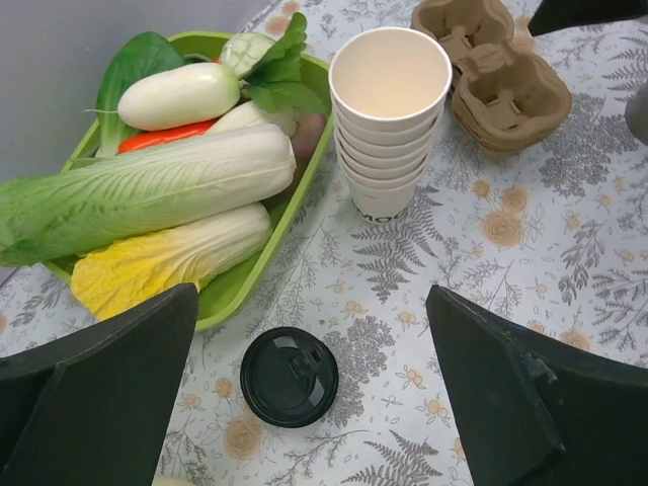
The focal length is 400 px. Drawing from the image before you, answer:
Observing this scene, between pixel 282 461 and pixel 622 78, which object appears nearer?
pixel 282 461

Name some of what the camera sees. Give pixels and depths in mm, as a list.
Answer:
- round black lid (290, 376): 390 mm

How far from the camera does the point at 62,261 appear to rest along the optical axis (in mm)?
416

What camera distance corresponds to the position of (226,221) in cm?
40.7

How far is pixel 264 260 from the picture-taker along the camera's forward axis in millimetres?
391

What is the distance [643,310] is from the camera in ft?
1.332

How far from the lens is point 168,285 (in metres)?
0.377

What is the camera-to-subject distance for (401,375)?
1.355 ft

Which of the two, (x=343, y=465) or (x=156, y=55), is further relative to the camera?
(x=156, y=55)

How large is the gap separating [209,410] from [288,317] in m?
0.130

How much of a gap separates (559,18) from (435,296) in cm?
27.9

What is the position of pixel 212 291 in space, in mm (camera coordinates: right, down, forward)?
(-122, 52, 468)

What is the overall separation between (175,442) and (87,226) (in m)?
0.241

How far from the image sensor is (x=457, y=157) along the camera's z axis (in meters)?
0.495

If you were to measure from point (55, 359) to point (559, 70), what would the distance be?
25.08 inches

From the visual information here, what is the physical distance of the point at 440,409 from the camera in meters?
0.397

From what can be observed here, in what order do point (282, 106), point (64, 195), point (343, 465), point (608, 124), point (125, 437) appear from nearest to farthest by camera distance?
point (125, 437)
point (64, 195)
point (343, 465)
point (282, 106)
point (608, 124)

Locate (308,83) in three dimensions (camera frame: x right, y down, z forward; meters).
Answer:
(-0.010, -0.208, 0.505)
